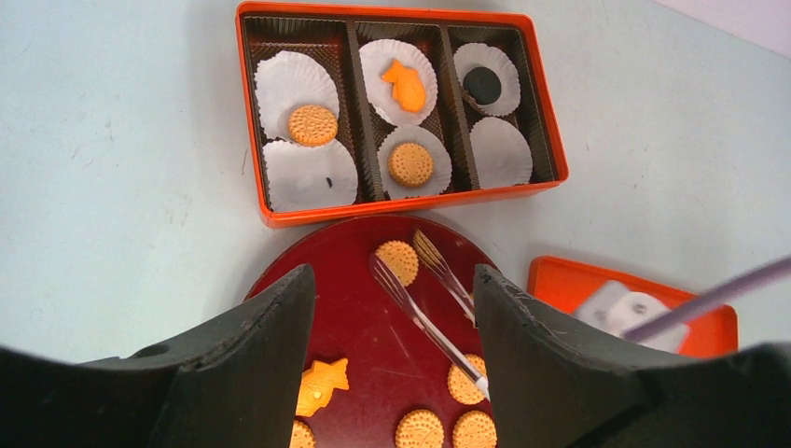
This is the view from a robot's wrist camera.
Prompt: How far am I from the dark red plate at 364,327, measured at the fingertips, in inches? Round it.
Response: 10

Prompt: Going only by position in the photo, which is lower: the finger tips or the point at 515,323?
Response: the point at 515,323

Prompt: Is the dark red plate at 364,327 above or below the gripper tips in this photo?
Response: below

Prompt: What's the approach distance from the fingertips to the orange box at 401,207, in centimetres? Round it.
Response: 17

